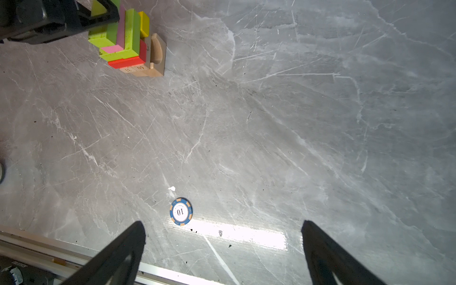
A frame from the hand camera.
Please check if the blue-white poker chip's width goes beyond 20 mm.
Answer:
yes
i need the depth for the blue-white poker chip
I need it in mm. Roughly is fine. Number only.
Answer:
261
